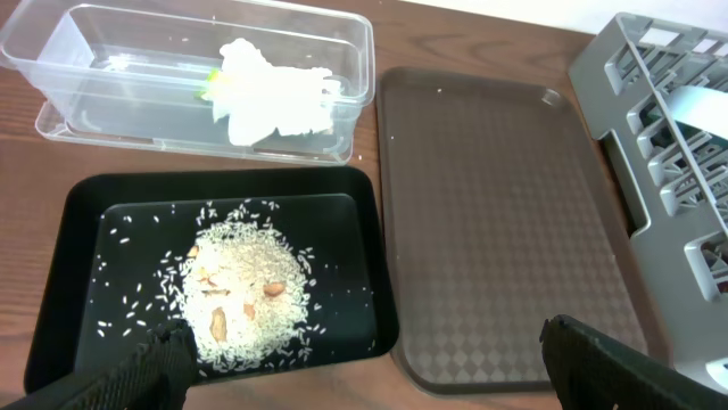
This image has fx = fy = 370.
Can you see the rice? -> yes
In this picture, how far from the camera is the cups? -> not visible
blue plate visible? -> no
